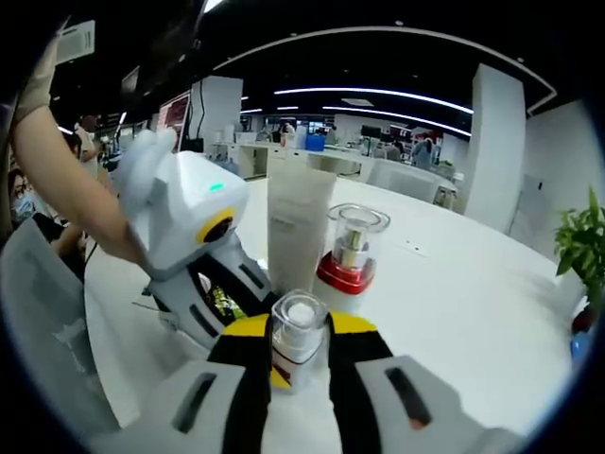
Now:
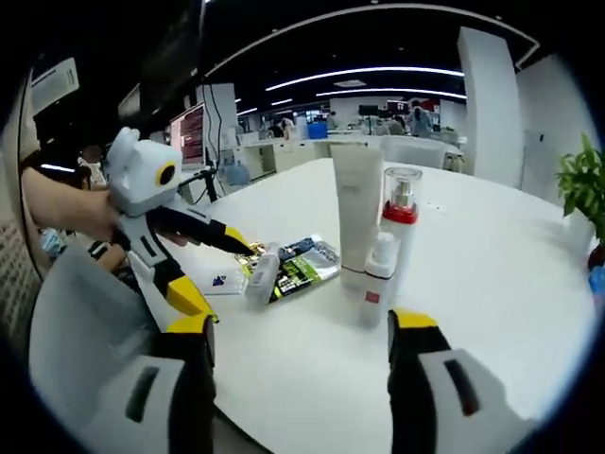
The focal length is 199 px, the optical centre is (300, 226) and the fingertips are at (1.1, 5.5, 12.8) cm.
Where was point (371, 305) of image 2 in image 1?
[285, 380]
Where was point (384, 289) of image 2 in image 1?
[297, 372]
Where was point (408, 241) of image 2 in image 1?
[350, 310]
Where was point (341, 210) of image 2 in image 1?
[270, 247]
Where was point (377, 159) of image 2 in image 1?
[327, 190]
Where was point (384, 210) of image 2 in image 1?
[320, 266]
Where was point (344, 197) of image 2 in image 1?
[274, 232]
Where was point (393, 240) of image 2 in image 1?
[310, 324]
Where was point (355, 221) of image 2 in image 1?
[286, 265]
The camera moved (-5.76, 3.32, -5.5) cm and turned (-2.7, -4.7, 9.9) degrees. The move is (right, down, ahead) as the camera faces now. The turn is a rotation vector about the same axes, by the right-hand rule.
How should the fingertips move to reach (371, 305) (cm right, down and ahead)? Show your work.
Same point in image 1: (285, 380)
Lens distortion: too large to triangulate
Depth: about 19.1 cm
Right of the camera: about 7.7 cm
Down from the camera: about 8.5 cm
From the fingertips = (right, down, depth) - fingertips = (7.7, 8.5, 19.1) - (1.1, 5.5, 12.8) = (6.6, 3.0, 6.3) cm
If I closed now, would that point be between the fingertips? no
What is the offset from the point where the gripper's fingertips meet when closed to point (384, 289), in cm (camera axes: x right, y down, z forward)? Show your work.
Same point in image 1: (297, 372)
Lens distortion: too large to triangulate
Depth: about 17.5 cm
Right of the camera: about 8.2 cm
Down from the camera: about 6.2 cm
From the fingertips = (right, down, depth) - fingertips = (8.2, 6.2, 17.5) - (1.1, 5.5, 12.8) = (7.1, 0.7, 4.7) cm
If I closed now, would that point be between the fingertips? no
